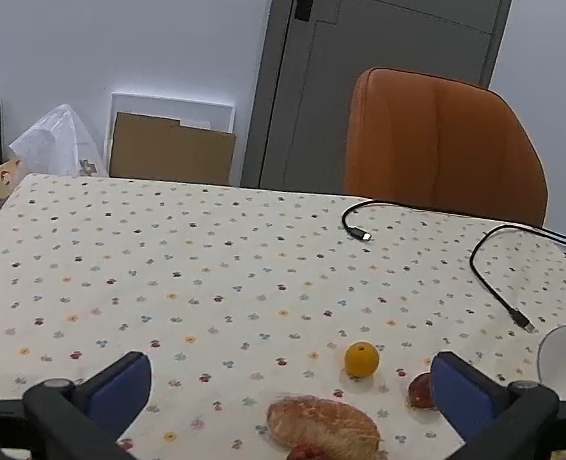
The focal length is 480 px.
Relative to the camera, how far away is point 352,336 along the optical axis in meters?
0.36

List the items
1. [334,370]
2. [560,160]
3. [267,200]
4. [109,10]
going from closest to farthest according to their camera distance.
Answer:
[334,370]
[267,200]
[560,160]
[109,10]

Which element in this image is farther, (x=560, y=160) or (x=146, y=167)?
(x=146, y=167)

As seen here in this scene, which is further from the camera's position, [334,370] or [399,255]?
[399,255]

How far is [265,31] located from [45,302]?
4.852 ft

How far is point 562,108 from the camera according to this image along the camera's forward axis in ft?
4.19

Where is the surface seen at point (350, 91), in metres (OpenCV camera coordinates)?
(0.247, -0.514, 1.709)

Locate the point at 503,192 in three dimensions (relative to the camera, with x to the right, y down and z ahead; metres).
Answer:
(0.405, -0.072, 0.812)

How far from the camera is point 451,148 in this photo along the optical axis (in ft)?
2.58

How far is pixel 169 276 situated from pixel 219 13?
1410mm

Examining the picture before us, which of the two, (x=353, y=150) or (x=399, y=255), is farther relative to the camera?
(x=353, y=150)

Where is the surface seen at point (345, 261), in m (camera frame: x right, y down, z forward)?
(0.061, 0.031, 0.462)

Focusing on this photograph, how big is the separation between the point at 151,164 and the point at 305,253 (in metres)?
1.36

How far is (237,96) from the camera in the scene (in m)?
1.69

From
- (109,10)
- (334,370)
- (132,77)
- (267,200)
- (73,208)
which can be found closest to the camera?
(334,370)

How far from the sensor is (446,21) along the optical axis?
63.02 inches

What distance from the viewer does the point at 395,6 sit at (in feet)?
5.14

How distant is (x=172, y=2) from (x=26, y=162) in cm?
75.1

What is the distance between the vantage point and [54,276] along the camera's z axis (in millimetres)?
361

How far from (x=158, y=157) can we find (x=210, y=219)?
1.28 meters

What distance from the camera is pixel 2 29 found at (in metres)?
1.45

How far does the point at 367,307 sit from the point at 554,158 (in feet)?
4.05

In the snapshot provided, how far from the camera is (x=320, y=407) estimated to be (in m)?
0.27
